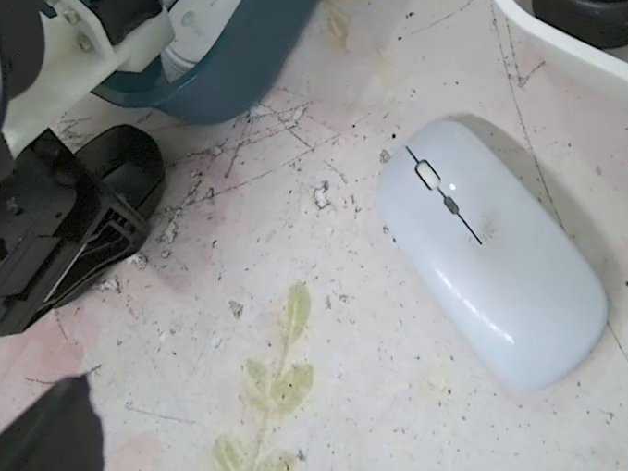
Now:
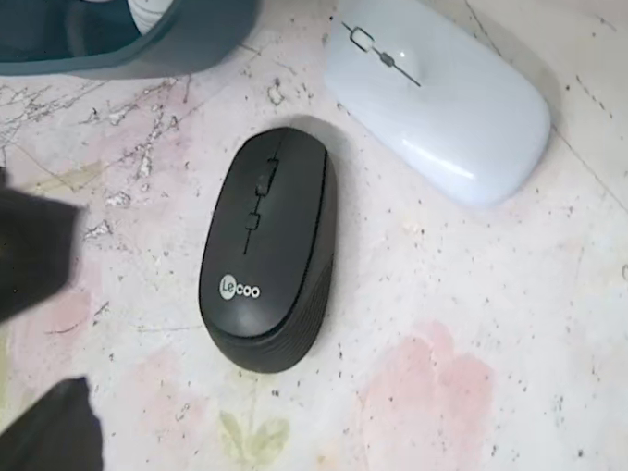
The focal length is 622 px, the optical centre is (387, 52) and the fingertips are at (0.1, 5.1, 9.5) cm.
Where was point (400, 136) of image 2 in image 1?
[446, 283]
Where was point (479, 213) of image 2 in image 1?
[514, 391]
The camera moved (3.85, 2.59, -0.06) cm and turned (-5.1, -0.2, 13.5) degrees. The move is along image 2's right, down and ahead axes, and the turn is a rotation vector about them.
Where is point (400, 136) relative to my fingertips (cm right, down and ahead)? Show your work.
Same point in image 1: (446, 283)
Lens distortion: small
With the camera's turn undone = (446, 283) rotated by (5.1, 0.2, -13.5) degrees = (491, 203)
Shift in x = 491 − 400 = 91 px
Pixels from centre = 491 − 387 = 104 px
Depth = (focal length × move right − pixels from centre × move ahead) / shift = (622 × 3.85 − 104 × (-0.06)) / 91 = (2394.7 − (-6.24)) / 91 = 2400.94 / 91 = 26.4 cm
Right of the camera ≈ 0.5 cm
Down from the camera ≈ 3.3 cm
From the fingertips = (right, down, depth) − fingertips = (0.5, 3.3, 26.4) − (0.1, 5.1, 9.5) = (0.4, -1.8, 16.9) cm
Between the fingers? no
